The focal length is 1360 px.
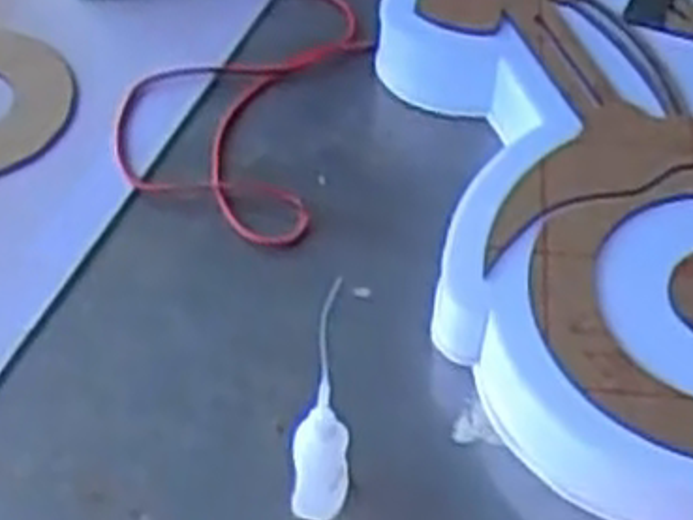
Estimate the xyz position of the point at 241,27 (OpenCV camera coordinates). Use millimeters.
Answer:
(-83, -183, 1072)

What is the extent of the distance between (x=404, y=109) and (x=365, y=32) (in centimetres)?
9.2

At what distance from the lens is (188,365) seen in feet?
2.823

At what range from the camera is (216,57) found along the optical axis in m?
1.053

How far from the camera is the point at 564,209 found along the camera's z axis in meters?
0.866

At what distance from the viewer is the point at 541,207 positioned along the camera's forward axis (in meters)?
0.867

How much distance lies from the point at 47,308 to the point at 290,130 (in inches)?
8.81

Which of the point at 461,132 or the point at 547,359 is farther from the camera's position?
the point at 461,132

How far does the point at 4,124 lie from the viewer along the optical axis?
972mm

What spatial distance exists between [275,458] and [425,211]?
9.06 inches

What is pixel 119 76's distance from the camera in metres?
0.999

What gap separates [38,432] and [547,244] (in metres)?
0.332

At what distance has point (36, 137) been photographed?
0.961 meters

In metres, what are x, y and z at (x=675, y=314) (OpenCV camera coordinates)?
(0.194, 0.032, 0.807)

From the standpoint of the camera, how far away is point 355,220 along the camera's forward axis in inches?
36.52

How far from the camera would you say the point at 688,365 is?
2.585 feet

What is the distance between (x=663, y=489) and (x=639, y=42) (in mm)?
357

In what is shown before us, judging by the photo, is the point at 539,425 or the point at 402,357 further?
the point at 402,357

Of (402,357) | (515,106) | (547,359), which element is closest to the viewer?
(547,359)

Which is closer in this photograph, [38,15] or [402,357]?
[402,357]

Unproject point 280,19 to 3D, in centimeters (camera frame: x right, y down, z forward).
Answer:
(-5.2, -19.1, 108.2)

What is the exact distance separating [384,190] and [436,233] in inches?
1.91

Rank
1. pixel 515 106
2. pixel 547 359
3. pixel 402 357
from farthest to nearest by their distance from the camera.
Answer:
pixel 515 106 > pixel 402 357 > pixel 547 359
